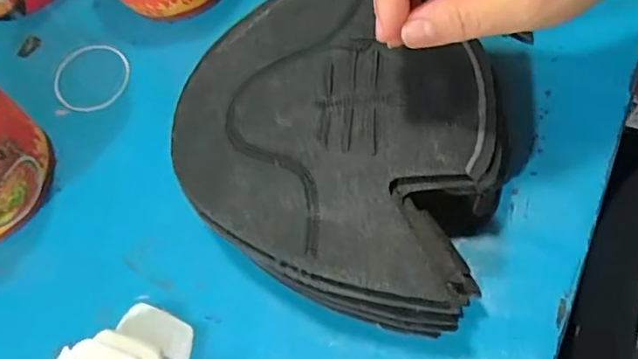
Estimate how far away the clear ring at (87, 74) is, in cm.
42.3
